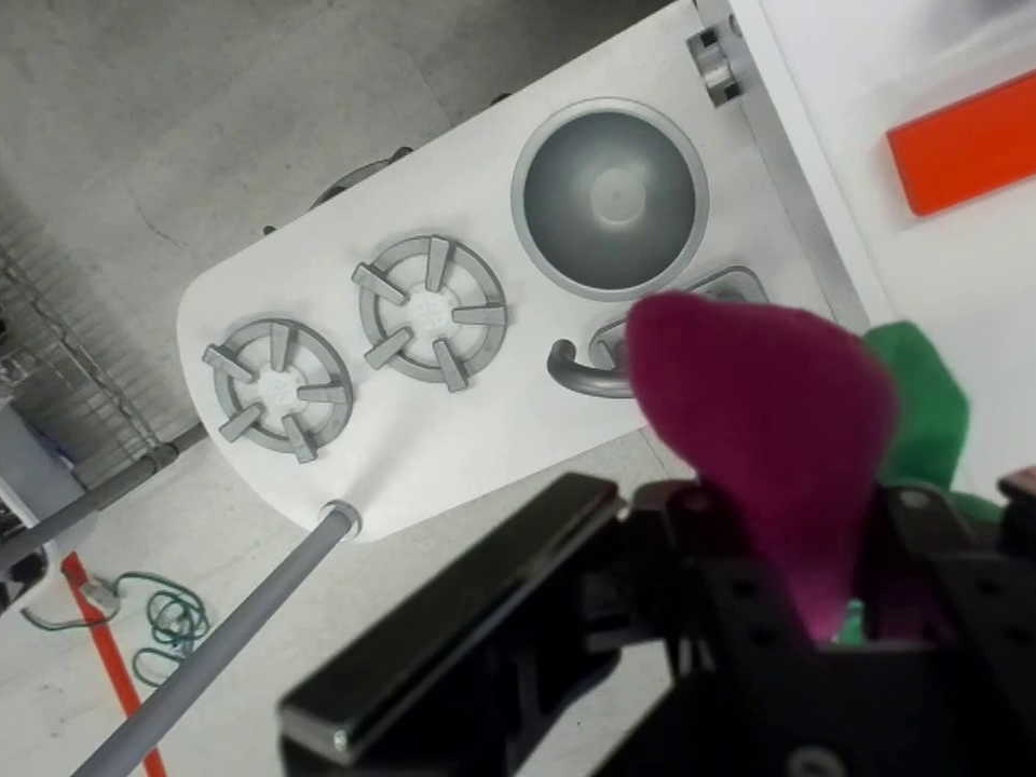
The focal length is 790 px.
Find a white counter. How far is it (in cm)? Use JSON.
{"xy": [488, 436], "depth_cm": 73.5}
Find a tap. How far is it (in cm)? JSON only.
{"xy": [593, 379], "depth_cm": 53.8}
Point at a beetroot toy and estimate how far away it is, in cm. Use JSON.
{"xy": [763, 400], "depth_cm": 14.8}
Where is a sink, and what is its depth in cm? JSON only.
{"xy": [614, 201], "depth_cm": 68.4}
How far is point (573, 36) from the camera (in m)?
1.033
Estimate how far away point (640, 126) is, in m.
0.628
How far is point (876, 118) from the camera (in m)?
0.257
